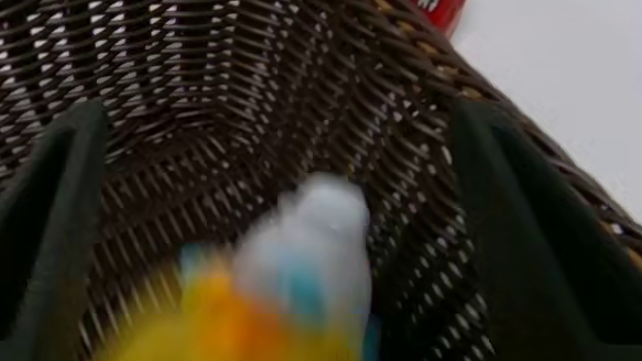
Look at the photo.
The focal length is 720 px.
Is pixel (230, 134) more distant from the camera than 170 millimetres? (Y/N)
Y
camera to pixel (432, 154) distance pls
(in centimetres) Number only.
23.7
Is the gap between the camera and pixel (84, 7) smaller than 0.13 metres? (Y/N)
N
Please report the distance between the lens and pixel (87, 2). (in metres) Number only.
0.252
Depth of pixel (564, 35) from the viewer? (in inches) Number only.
16.6
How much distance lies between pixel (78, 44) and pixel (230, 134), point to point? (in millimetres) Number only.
82
